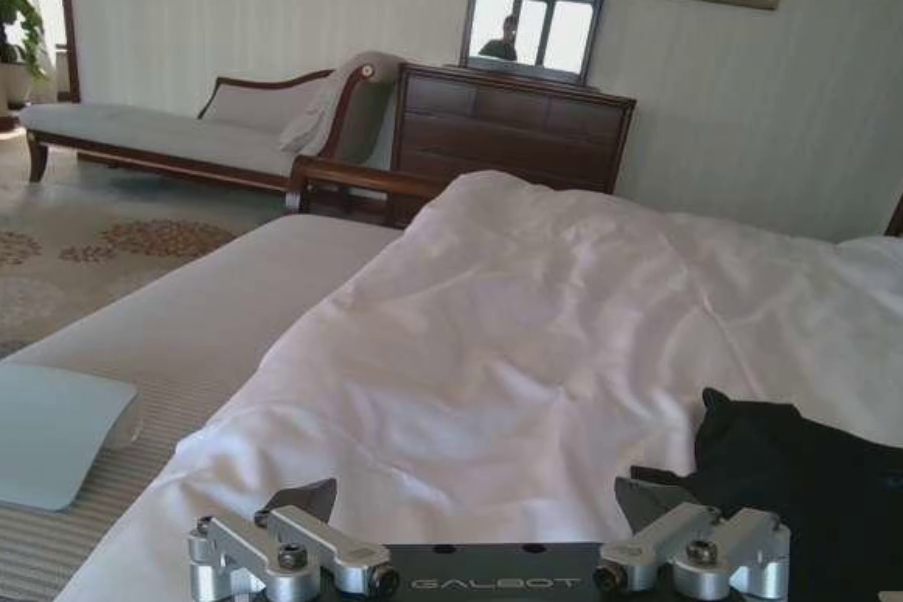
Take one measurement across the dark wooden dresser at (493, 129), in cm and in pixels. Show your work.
Real span: about 112.2 cm
Edge pixels: (396, 116), (622, 148)
Apparent span = sqrt((622 - 396)^2 + (148 - 116)^2) = 228 px
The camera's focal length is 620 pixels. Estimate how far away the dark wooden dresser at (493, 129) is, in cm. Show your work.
Depth = focal length * real span / apparent span = 620 * 112.2 / 228 = 305.1 cm
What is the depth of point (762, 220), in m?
3.40
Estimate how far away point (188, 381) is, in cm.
83.4
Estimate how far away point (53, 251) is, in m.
2.41
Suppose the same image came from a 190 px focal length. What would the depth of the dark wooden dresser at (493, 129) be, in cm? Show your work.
Depth = focal length * real span / apparent span = 190 * 112.2 / 228 = 93.5 cm
